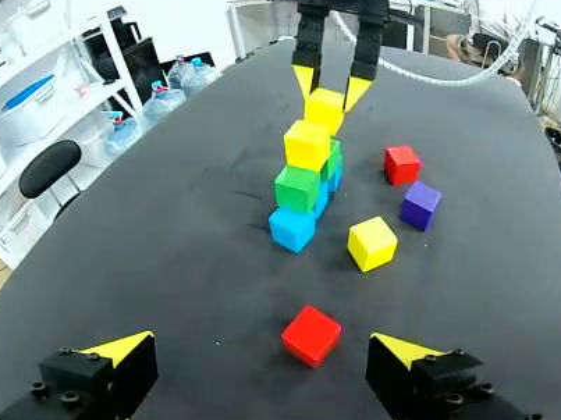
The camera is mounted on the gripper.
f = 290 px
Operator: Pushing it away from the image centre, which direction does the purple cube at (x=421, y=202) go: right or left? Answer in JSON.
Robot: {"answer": "right"}
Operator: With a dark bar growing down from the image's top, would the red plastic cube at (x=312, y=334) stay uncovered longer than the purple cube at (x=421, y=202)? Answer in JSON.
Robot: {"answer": "yes"}
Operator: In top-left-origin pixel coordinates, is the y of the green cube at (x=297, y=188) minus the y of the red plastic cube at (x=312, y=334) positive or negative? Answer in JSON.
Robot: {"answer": "negative"}
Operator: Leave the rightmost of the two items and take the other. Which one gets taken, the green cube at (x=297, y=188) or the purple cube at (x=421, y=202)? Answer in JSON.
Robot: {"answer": "the green cube"}
